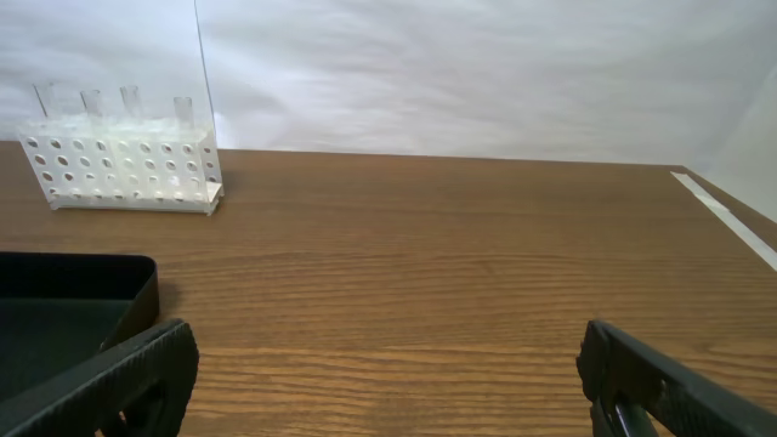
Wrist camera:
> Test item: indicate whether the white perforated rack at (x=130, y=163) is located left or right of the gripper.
Left.
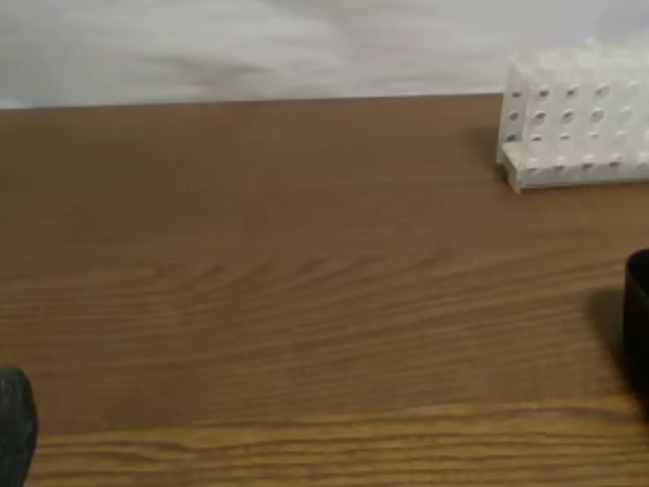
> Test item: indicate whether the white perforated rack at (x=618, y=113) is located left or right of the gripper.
Right.
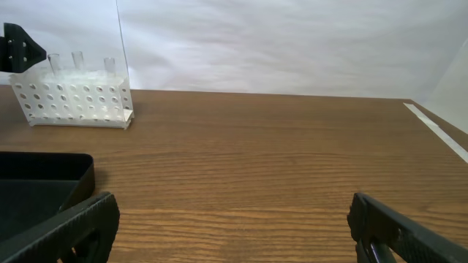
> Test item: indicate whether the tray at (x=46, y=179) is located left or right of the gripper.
Left.
